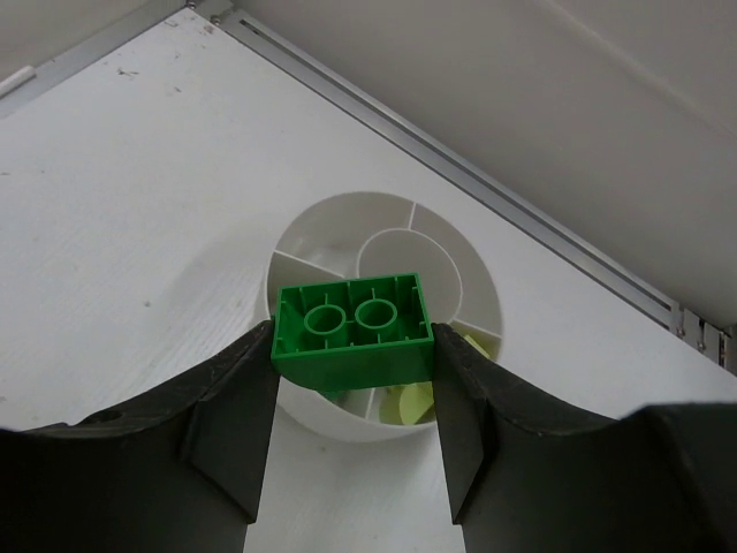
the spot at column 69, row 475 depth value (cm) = 5
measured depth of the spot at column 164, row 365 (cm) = 29
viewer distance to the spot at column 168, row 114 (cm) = 37
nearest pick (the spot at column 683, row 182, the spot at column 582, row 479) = spot at column 582, row 479
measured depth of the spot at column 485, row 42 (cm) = 43
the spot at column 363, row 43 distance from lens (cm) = 48
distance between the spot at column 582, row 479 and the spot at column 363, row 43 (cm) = 51
